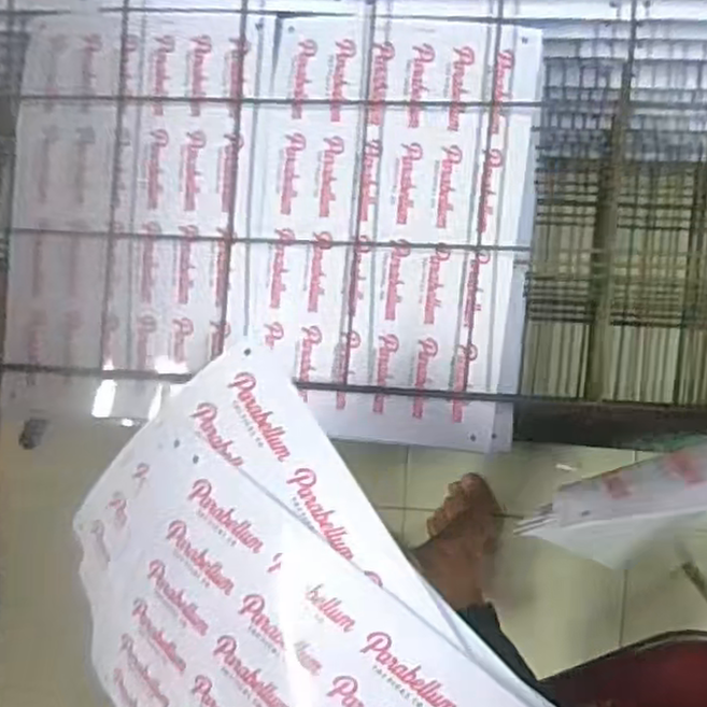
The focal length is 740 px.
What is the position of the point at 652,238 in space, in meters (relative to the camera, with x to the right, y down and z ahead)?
(0.387, -0.136, 0.954)

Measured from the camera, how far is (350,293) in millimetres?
624

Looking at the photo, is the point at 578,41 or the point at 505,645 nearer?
the point at 505,645

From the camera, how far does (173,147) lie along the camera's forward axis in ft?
2.215

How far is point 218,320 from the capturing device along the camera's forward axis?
640mm

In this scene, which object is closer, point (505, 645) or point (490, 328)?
point (505, 645)

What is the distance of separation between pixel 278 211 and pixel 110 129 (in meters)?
0.158

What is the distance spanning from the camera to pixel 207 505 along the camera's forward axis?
1.545 ft

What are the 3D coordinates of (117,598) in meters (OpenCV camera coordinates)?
(-0.160, 0.174, 0.510)

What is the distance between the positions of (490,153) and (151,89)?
0.929 feet

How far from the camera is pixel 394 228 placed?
624mm

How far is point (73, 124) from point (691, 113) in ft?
1.852

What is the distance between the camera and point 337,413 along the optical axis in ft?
1.990

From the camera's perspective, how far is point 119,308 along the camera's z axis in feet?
2.181

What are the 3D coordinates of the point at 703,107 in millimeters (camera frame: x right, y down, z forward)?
(340, -225, 738)

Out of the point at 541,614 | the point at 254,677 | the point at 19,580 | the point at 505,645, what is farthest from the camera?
the point at 19,580

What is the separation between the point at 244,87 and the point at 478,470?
21.06 inches

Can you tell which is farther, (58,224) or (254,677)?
(58,224)

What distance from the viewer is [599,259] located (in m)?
0.945

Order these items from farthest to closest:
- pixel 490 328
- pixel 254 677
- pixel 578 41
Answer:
pixel 578 41
pixel 490 328
pixel 254 677

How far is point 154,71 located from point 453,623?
515 millimetres

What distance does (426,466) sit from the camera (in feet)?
3.222

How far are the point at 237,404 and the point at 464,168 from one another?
27.4 centimetres
